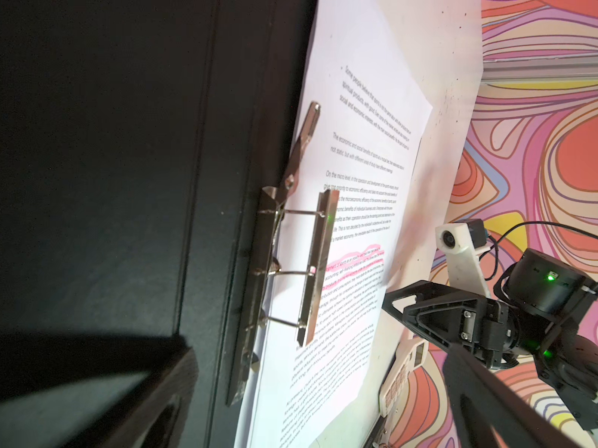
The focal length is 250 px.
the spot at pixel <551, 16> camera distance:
400mm.
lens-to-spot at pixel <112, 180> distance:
67mm.
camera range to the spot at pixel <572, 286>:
271mm.
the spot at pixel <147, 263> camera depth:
78mm.
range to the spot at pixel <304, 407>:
196mm.
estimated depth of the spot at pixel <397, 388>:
483mm.
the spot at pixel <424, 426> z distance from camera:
683mm.
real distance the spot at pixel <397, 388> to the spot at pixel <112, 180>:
573mm.
